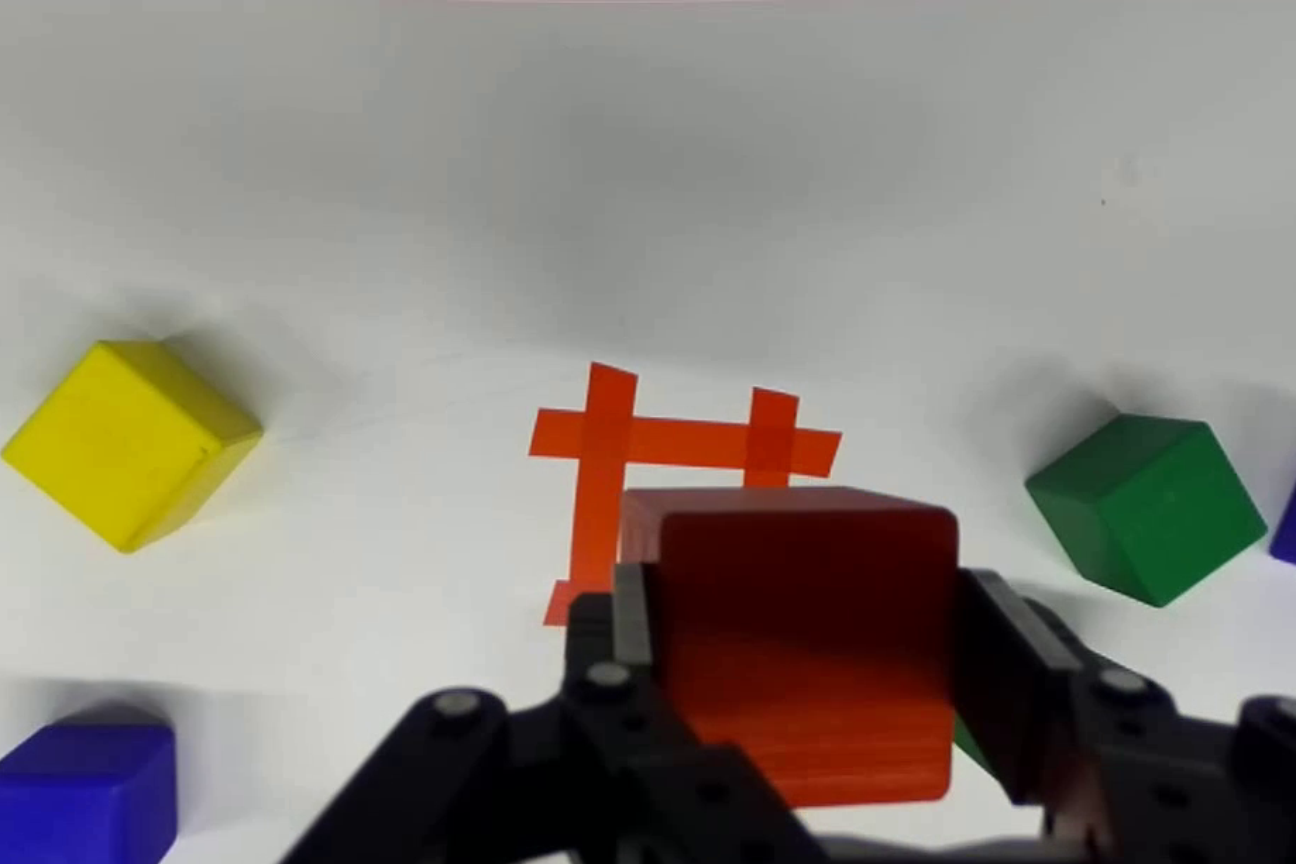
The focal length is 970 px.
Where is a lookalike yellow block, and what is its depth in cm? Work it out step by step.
Position in the image: (136, 439)
Opposite edges: (74, 513), (191, 370)
Size in pixels = √((191 - 74)² + (513 - 370)²) = 185 px
Real size ≈ 6.1 cm
Distance = focal length · real size / size in pixels = 970 · 6.1 / 185 = 32.0 cm
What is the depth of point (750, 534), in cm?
15.7
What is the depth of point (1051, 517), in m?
0.380
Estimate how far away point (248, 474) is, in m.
0.357
